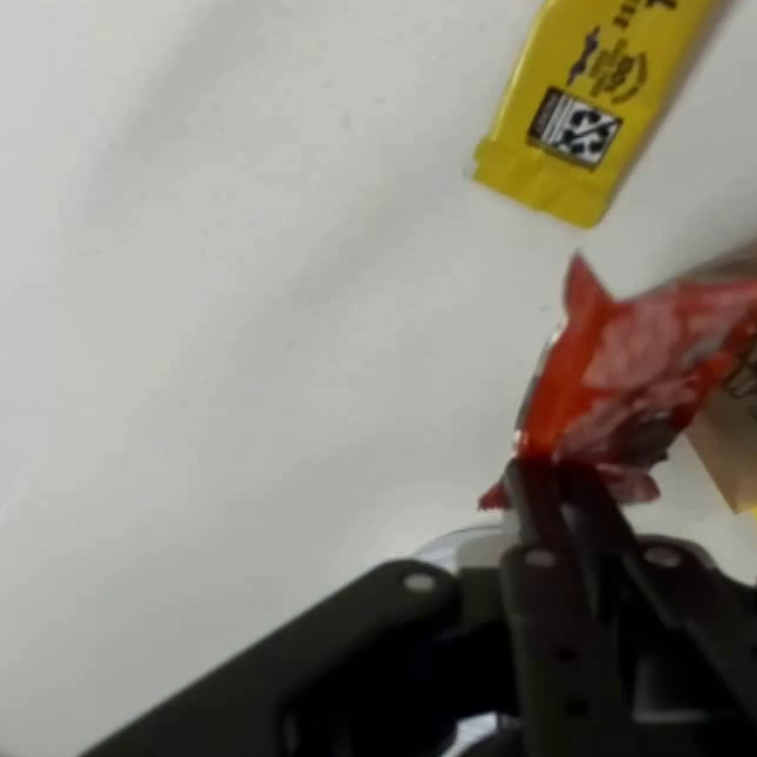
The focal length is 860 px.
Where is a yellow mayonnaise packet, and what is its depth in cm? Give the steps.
Pixel: (606, 53)
Opposite edges: (525, 49), (660, 112)
Size in pixels = √((660 − 525)² + (112 − 49)²) = 149 px
Real size ≈ 2.8 cm
Depth = focal length × real size / size in pixels = 860 × 2.8 / 149 = 16.2 cm
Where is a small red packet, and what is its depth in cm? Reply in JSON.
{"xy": [642, 352], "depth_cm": 14.7}
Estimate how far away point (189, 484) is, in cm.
25.1
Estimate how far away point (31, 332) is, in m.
0.221
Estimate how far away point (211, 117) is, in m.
0.179
